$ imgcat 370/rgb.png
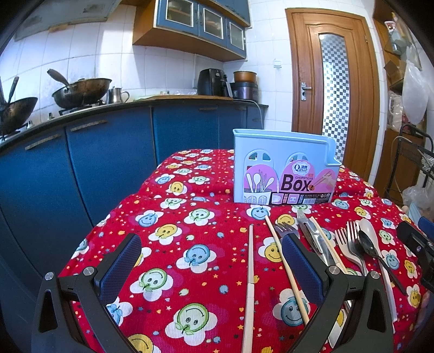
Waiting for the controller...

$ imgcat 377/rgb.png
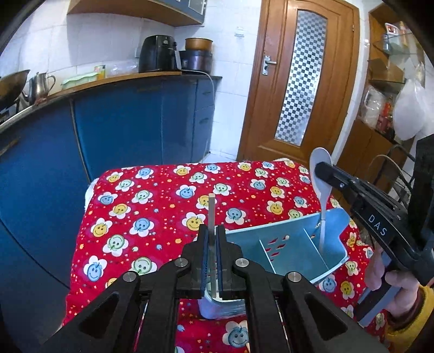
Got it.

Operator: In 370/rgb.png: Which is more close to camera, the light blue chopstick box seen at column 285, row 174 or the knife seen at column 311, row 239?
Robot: The knife
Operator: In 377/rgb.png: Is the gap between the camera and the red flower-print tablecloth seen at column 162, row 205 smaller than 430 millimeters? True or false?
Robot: True
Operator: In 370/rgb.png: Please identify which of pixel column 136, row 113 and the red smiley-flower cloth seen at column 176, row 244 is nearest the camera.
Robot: The red smiley-flower cloth seen at column 176, row 244
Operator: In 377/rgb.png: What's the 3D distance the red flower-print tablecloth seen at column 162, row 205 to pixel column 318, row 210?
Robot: 326 millimeters
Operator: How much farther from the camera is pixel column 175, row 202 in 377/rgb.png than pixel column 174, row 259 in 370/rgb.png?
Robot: 136 millimeters
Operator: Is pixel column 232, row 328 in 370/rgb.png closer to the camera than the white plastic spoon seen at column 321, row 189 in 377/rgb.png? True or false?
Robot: True
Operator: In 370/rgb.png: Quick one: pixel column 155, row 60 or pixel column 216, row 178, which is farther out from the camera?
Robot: Pixel column 155, row 60
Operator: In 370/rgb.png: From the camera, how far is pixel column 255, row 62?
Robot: 1335 millimeters
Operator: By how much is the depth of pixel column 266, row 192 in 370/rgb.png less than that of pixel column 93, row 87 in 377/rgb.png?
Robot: 110 millimeters
